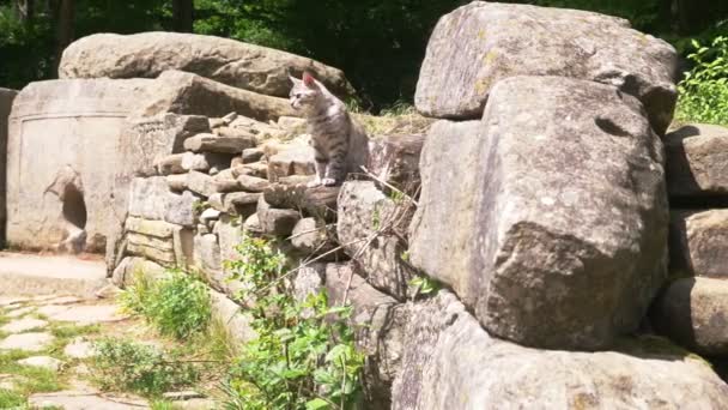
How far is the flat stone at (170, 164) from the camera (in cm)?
741.8
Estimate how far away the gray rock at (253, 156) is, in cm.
645.3
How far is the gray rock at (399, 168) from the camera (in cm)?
384.4
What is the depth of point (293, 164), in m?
5.539
